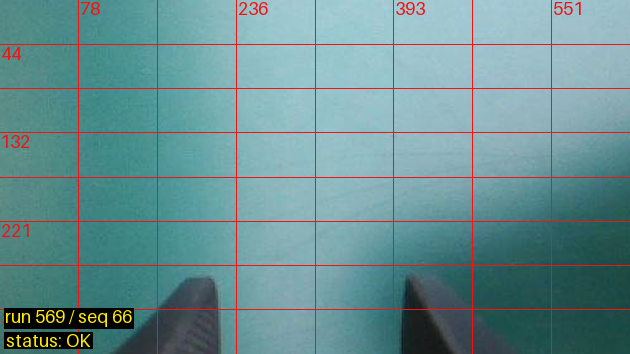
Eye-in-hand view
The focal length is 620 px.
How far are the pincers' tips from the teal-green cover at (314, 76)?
249 millimeters

